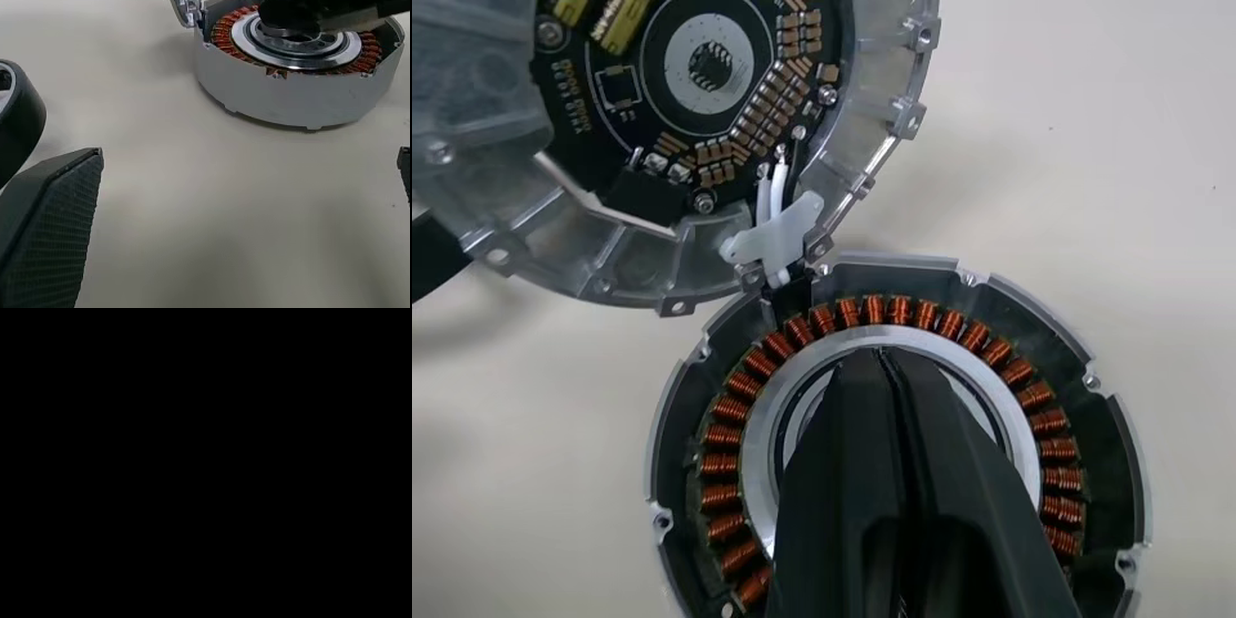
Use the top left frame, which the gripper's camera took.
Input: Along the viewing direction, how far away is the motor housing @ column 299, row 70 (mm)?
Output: 171 mm
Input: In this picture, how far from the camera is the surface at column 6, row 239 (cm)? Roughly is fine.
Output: 6 cm
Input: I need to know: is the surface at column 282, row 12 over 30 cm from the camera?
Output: no
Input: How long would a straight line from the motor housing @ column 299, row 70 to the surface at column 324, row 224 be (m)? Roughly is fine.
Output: 0.06 m
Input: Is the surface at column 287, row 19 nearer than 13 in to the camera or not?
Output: yes
